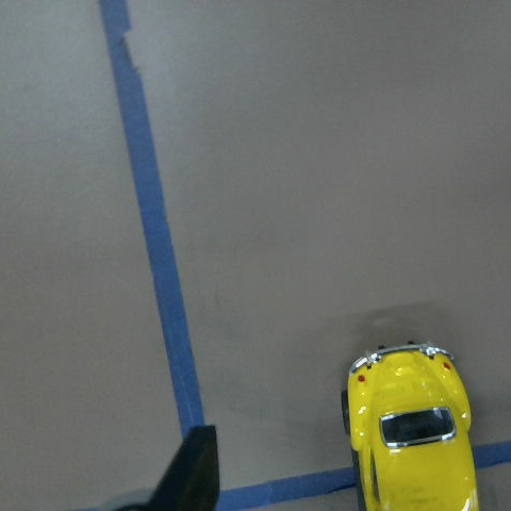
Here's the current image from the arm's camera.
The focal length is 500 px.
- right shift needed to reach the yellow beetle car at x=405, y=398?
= Yes
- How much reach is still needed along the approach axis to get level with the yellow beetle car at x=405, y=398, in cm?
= 2.3
